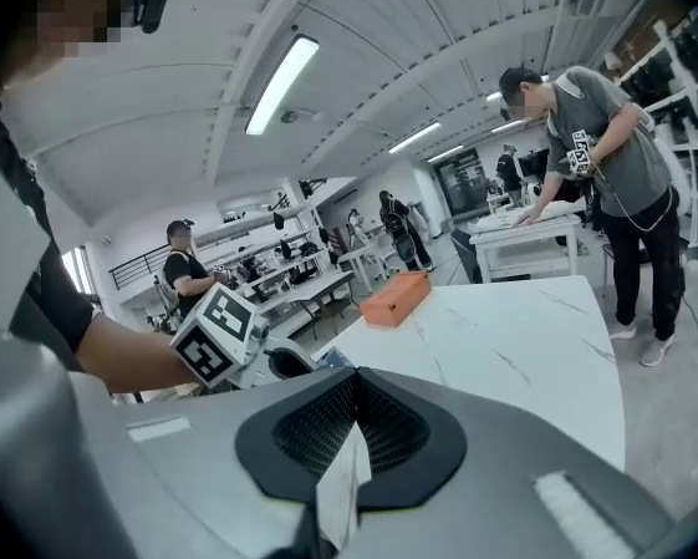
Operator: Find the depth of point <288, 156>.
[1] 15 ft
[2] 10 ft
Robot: 2
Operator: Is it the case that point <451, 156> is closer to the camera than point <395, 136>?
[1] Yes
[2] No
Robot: 2
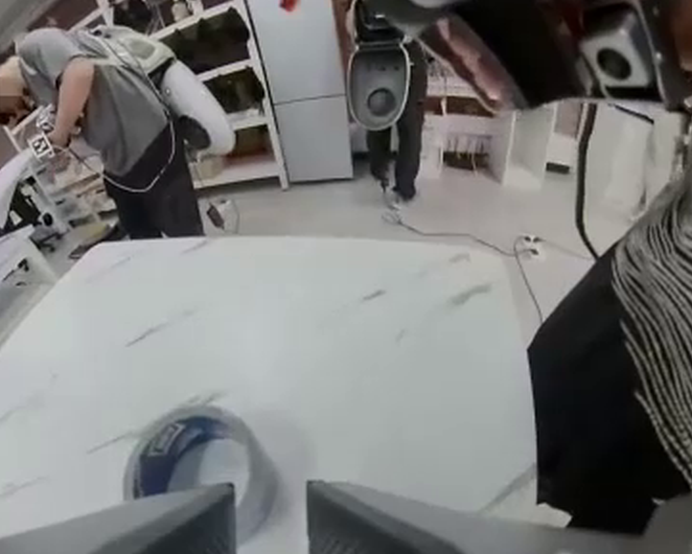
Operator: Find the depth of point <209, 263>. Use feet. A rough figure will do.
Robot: 1 ft
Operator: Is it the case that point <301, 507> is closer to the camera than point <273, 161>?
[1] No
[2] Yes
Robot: 2
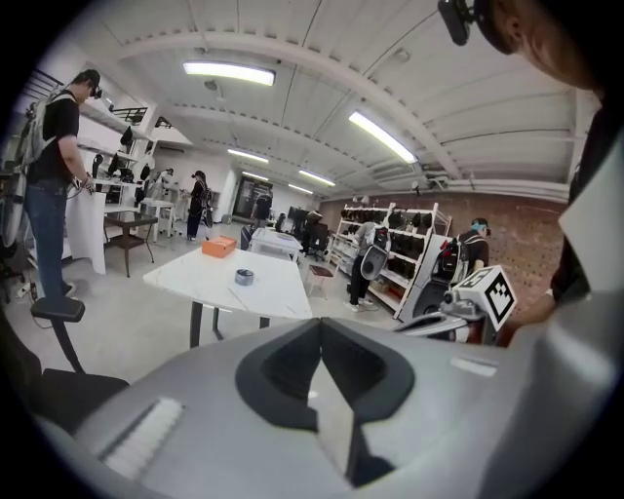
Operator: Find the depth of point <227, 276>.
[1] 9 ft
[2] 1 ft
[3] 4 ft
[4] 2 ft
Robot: 4
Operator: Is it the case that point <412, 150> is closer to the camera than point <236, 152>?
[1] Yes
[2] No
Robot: 1
